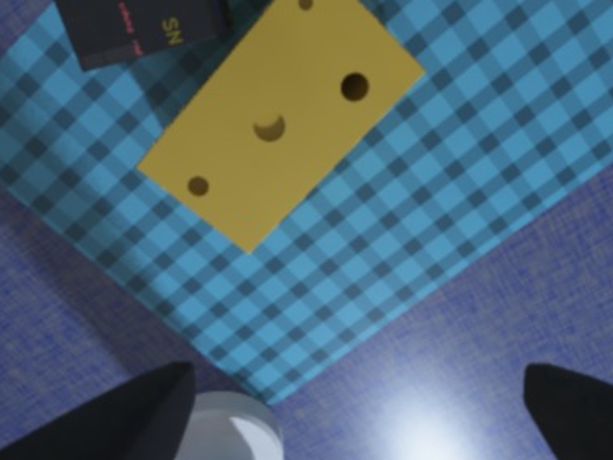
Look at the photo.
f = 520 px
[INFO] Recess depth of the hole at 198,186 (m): 0.006
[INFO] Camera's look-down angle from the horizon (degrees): 65
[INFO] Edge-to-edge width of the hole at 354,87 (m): 0.012
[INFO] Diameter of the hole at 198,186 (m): 0.010
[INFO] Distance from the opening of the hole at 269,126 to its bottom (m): 0.004
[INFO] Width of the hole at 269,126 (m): 0.014
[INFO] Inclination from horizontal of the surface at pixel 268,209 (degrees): 0
